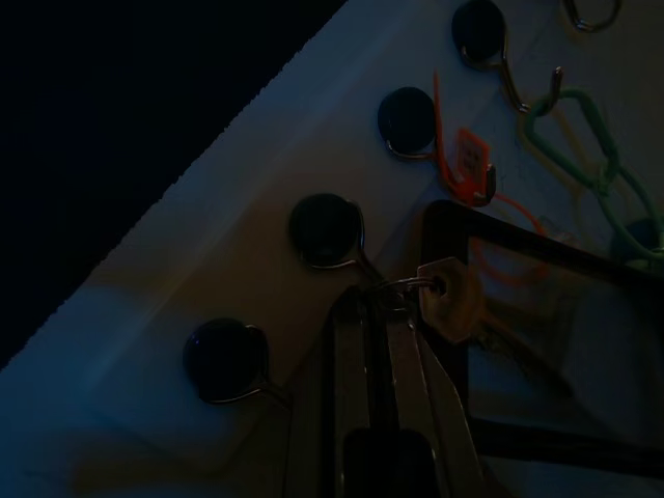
distance the orange tag @ (467, 166) and the surface at (469, 476)
Answer in cm.
Close to 9.6 cm.

In three-dimensional space, how far apart are the silver key @ (448, 302) and the surface at (514, 180), in cm?
The distance is about 5.9 cm.

Estimate depth: the silver key @ (448, 302). Answer in cm.
10.8 cm or so.

is the camera less than 6 cm away from the surface at (514, 180)
(yes/no)
No

Estimate the distance from the camera to the orange tag @ (467, 166). Answer in cm.
Estimated at 13.3 cm.

Please determine how far apart the surface at (160, 481) and the surface at (417, 402) are. Answer in cm.
Somewhere around 6.2 cm.

how far away is the surface at (160, 481) from the camera in this shot
Answer in cm.
Approximately 9.1 cm.

Depth ordering question: the surface at (417, 402) in front of the surface at (589, 232) relative to the camera? (yes/no)
Yes

